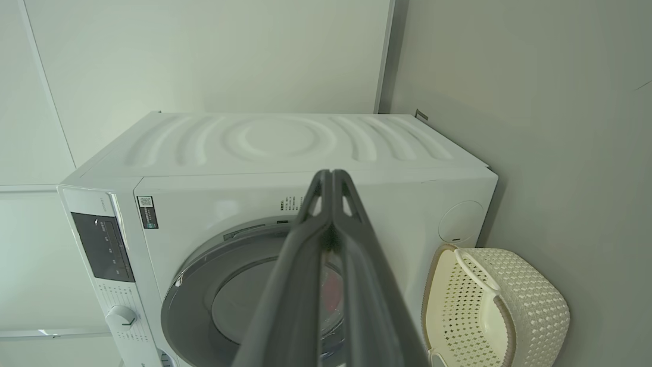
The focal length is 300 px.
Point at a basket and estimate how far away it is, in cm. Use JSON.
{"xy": [484, 333], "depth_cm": 65.5}
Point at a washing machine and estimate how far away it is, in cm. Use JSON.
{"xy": [182, 201], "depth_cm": 48.1}
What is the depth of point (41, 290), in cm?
126.3
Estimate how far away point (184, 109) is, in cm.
97.8
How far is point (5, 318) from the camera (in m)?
1.297
